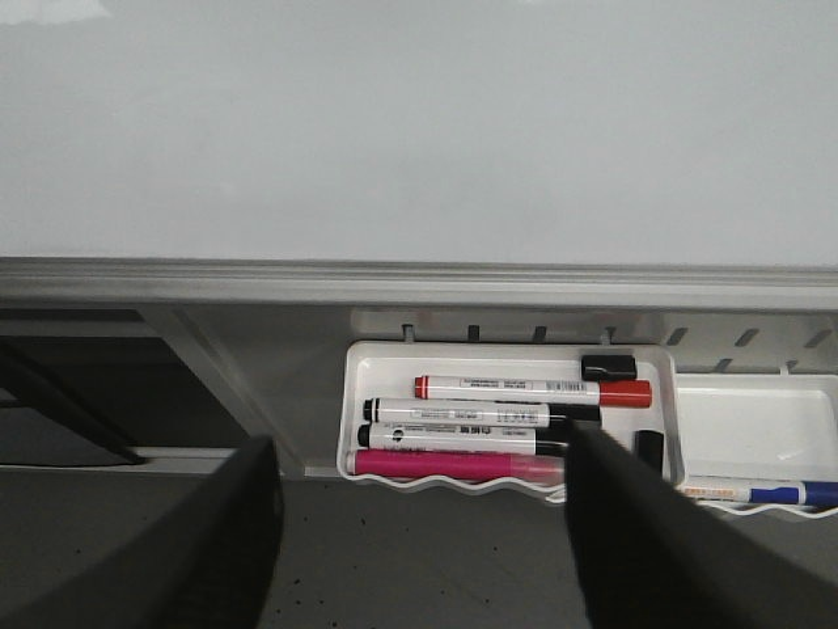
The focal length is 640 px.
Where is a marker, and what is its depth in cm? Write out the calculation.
Pixel: (633, 393)
Endpoints: (415, 388), (651, 394)
Size in pixels = √((651 − 415)² + (394 − 388)²) = 236 px
Physical size ≈ 14.2 cm
Distance = focal length × physical size / size in pixels = 640 × 14.2 / 236 = 38.5 cm
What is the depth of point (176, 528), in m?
0.082
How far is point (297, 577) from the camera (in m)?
0.985
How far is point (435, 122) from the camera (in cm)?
23.4
